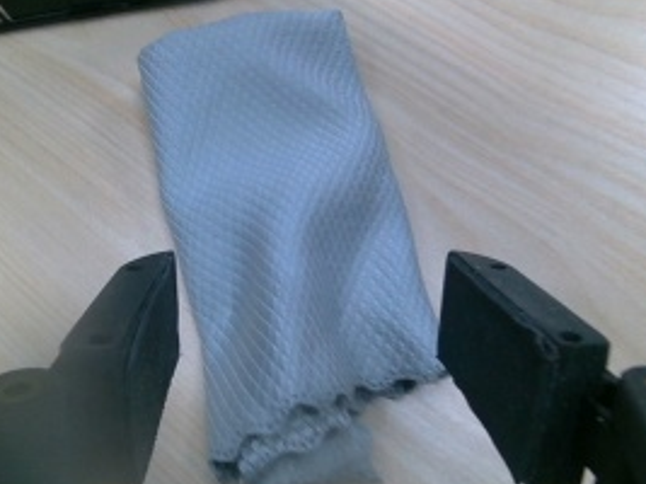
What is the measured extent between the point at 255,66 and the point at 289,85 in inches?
0.51

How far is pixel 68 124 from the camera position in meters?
0.172

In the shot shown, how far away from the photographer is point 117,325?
0.072 metres

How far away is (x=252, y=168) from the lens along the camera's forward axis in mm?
157

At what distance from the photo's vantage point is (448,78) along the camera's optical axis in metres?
0.189

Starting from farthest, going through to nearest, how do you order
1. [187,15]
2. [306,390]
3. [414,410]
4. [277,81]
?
1. [187,15]
2. [277,81]
3. [414,410]
4. [306,390]

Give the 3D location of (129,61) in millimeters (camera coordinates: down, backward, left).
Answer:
(-65, -184, 70)

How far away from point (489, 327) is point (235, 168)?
0.314 ft

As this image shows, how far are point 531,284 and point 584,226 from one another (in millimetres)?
93

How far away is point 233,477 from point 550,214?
0.401 ft

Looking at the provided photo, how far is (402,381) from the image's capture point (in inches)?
5.78

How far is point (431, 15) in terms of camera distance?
20.1cm

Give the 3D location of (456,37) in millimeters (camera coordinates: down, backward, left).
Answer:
(-73, -197, -47)

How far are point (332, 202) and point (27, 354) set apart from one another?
0.097 m

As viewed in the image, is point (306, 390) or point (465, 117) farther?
point (465, 117)

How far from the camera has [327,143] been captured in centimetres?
16.0

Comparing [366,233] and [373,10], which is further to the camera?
[373,10]

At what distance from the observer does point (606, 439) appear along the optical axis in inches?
2.79

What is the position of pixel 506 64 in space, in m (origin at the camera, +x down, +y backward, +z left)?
(-0.062, -0.194, -0.064)

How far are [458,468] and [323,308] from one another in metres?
0.055

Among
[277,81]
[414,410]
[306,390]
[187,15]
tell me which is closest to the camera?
[306,390]

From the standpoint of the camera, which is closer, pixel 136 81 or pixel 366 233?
pixel 366 233

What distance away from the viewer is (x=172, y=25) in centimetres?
19.1
